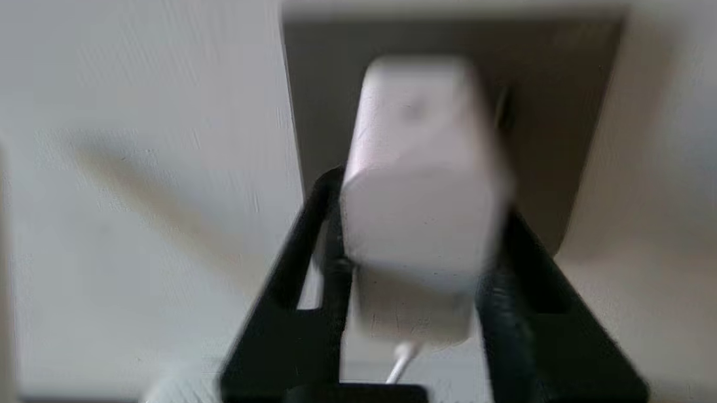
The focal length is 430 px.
Distance of the spot at 617,0 from the lens? Answer: Roughly 10.2 centimetres from the viewpoint.
I need to know which is nearer the camera, the spot at 73,265 or the spot at 639,108. Answer: The spot at 639,108, by the look of it.
At what distance from the camera does the wall socket at 559,125 appear? Answer: Around 11.0 centimetres.
Quick one: depth of the spot at 260,210? Answer: The camera is 14.5 centimetres from the spot at 260,210.
Find the distance between the spot at 261,21 and the camera. Answer: Estimated at 11.3 centimetres.
Let me know the depth of the spot at 624,222. Answer: Its depth is about 13.7 centimetres.
I want to know how far the spot at 600,246 is from the camera. Answer: 14.3 centimetres.
